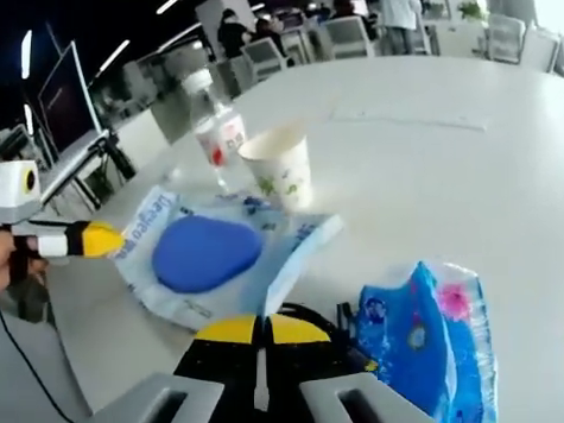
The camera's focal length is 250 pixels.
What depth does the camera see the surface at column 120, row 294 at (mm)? It's about 266 millimetres away.
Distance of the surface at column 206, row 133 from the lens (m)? About 0.264 metres.
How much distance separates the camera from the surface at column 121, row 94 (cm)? 362.5 centimetres from the camera.
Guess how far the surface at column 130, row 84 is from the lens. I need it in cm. Its depth is about 366.6 centimetres.
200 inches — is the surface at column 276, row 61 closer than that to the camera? yes
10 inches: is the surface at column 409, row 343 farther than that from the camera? no
